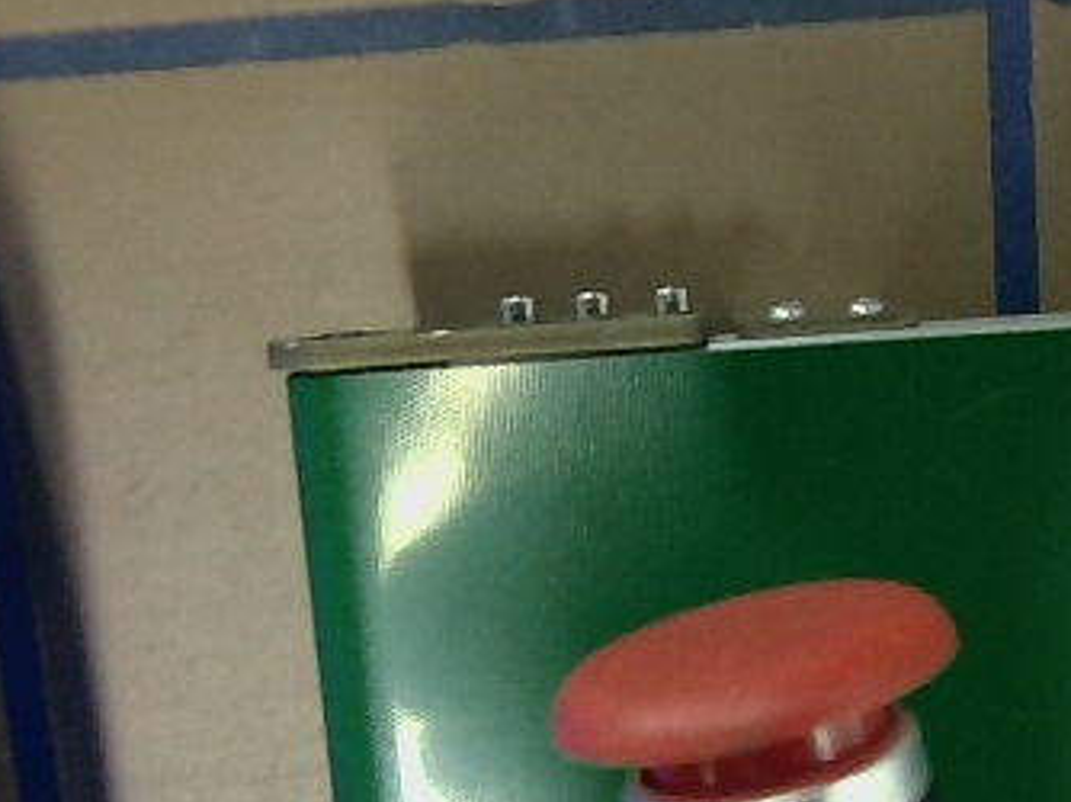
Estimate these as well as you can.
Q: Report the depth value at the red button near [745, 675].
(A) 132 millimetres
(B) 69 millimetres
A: A
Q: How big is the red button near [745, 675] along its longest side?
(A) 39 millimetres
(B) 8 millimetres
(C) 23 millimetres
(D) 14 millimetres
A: A
